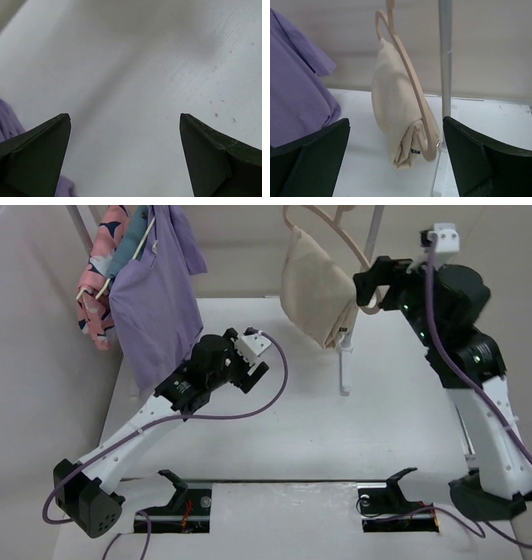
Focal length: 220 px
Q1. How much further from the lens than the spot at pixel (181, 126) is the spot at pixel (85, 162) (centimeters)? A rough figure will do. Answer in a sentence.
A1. From the camera, the spot at pixel (85, 162) is more distant than the spot at pixel (181, 126) by 26 cm.

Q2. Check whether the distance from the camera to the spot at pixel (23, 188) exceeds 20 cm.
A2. no

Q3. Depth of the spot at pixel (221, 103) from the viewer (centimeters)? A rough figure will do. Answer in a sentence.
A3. Seen from the camera, the spot at pixel (221, 103) lies at a depth of 35 cm.

